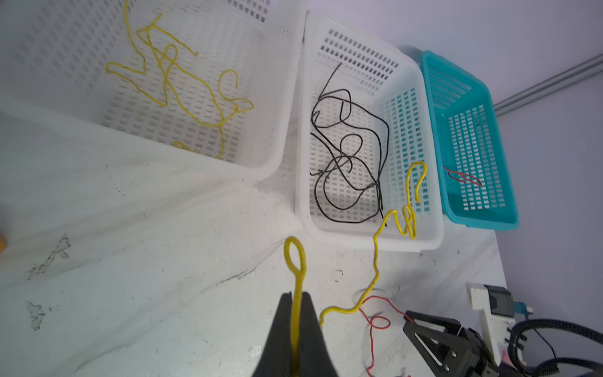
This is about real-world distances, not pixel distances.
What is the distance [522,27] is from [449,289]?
54.5cm

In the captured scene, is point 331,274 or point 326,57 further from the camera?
point 326,57

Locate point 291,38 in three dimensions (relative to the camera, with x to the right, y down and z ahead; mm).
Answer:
(-7, -202, 311)

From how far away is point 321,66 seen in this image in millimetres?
417

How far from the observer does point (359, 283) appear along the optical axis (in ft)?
1.262

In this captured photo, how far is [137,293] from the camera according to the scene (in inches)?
10.02

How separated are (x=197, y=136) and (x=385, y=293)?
421 millimetres

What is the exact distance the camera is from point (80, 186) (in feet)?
0.835

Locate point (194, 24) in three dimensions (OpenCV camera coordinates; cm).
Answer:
(-16.9, -25.2, 35.3)

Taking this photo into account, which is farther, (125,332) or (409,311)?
(409,311)

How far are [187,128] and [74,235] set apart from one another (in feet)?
0.581

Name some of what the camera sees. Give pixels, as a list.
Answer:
- yellow cable (375, 261)

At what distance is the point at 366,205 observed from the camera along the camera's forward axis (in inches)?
16.62

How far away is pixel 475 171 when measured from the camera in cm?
54.1

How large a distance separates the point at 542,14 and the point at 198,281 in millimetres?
768

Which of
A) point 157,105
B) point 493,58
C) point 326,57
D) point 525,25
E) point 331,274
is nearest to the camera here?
point 157,105

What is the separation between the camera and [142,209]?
0.275 meters

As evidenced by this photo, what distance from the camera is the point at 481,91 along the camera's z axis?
21.52 inches
